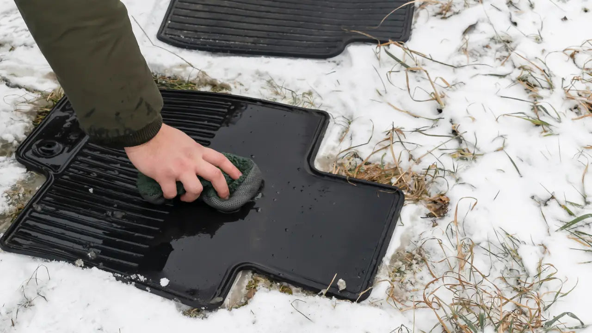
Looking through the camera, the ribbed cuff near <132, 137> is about 0.832 meters away.
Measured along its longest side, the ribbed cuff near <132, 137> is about 0.087 meters.
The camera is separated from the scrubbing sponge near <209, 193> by 0.959 meters.
